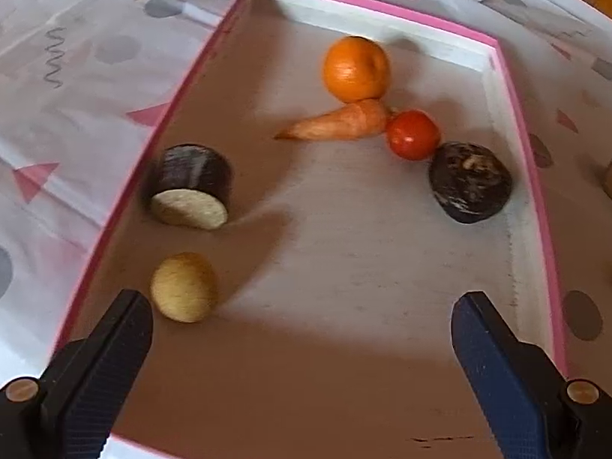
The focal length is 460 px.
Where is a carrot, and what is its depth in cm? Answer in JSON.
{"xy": [361, 119], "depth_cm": 24.1}
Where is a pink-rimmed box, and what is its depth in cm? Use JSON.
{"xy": [323, 380], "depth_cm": 16.6}
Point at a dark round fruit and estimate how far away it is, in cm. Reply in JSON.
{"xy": [469, 180], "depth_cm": 21.8}
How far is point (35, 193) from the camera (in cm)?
19.7
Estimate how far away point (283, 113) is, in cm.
25.8
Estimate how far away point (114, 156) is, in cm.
22.2
